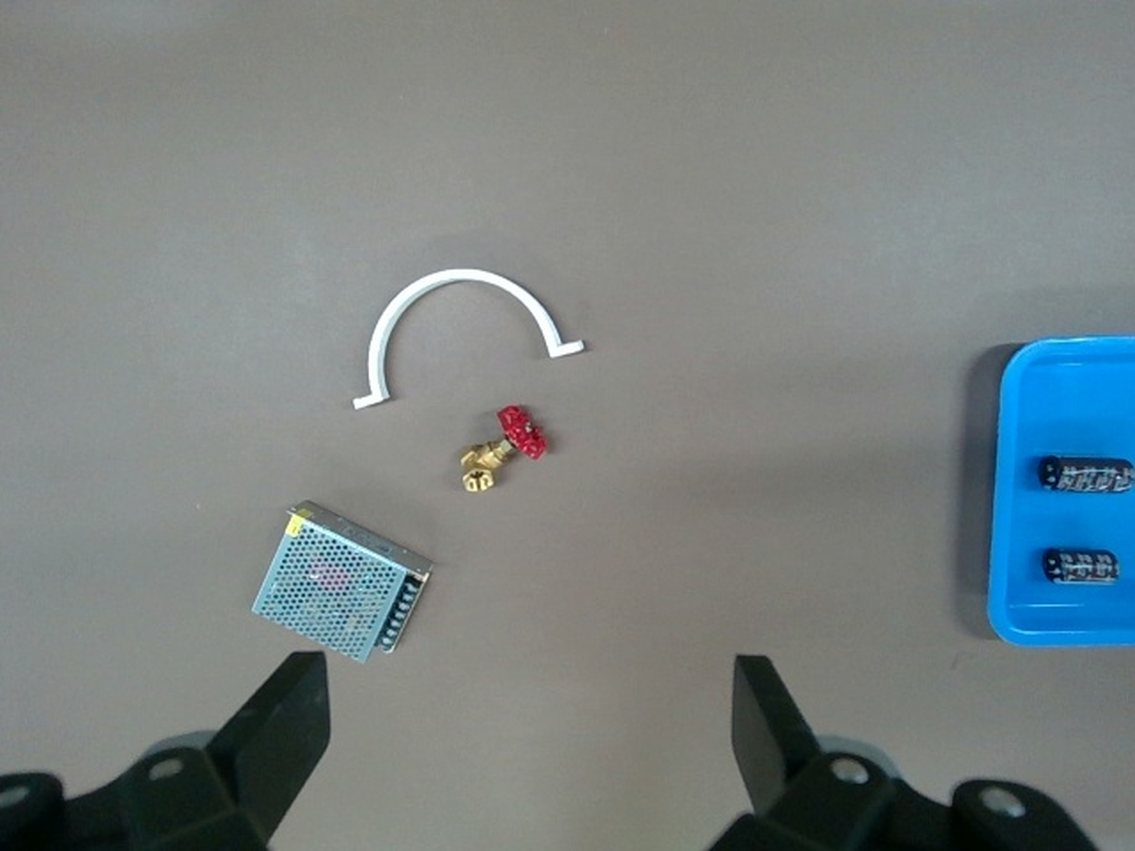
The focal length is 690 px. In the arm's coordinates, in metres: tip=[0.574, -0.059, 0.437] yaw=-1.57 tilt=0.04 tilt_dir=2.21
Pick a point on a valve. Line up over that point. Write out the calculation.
Valve: at (483, 460)
Going straight down, the gripper lands at: (577, 448)
Offset right in the picture ≈ -0.079 m
Offset up in the picture ≈ -0.005 m
Picture right, in the arm's axes = (cos(yaw), sin(yaw)) = (cos(-1.57), sin(-1.57)) = (0.001, -1.000)
Picture up, in the arm's axes = (-sin(yaw), cos(yaw)) = (1.000, 0.001)
Move = offset right · picture right + offset up · picture up = -0.079 · (0.001, -1.000) + (-0.005) · (1.000, 0.001) = (-0.005, 0.079) m
Goal = tip + move = (0.574, -0.059) + (-0.005, 0.079) = (0.569, 0.020) m
Length of the move = √((-0.005)² + 0.079²) = 0.079 m
Lined up to begin with (within 0.02 m)? 0.079 ≥ 0.02, so no
